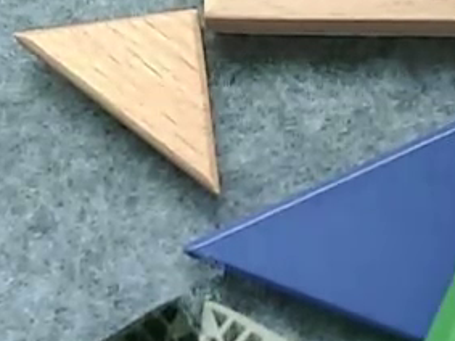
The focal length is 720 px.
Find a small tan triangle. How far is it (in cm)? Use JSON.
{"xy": [137, 65], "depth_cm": 13.3}
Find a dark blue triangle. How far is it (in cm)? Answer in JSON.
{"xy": [370, 245], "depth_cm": 12.6}
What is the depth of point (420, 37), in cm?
13.7
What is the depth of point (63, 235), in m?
0.14
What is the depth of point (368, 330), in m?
0.13
